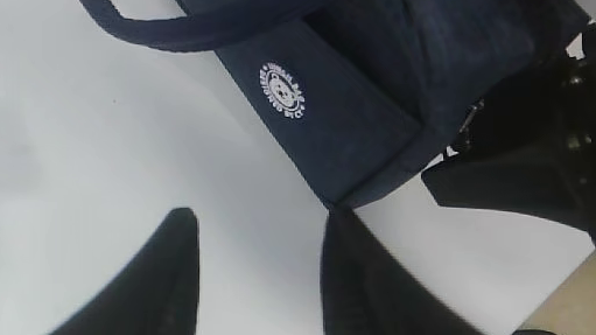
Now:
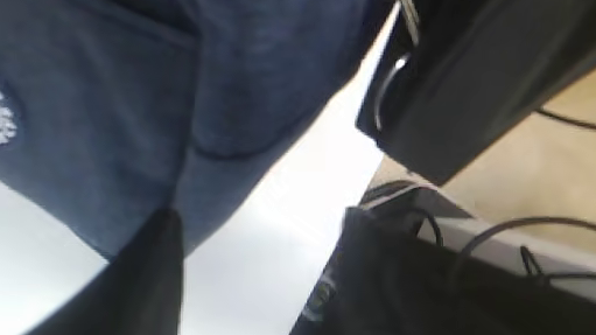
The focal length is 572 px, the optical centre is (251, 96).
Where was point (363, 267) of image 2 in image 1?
on the gripper
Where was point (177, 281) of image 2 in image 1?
on the gripper
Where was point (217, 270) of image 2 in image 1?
hidden
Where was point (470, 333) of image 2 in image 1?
on the gripper
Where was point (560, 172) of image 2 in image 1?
out of view
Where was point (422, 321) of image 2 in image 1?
on the gripper
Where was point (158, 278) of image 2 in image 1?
on the gripper
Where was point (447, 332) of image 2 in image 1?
on the gripper
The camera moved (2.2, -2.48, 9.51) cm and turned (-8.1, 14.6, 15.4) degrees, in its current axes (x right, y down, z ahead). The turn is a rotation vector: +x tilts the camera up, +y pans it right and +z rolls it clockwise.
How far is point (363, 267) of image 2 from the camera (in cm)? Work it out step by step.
In image 1: it moves with the camera, so can't triangulate
Depth ≈ 9.7 cm
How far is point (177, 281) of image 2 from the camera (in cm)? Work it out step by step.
In image 1: it moves with the camera, so can't triangulate
Depth ≈ 10.9 cm
